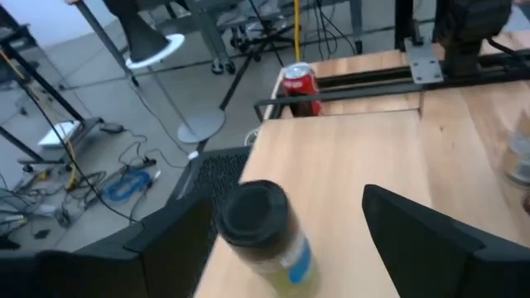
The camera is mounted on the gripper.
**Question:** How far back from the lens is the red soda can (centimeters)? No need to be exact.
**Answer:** 49

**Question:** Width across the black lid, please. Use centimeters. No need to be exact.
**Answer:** 4

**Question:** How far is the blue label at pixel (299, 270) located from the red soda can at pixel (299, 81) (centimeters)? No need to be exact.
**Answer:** 38

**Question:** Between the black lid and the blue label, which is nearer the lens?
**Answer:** black lid

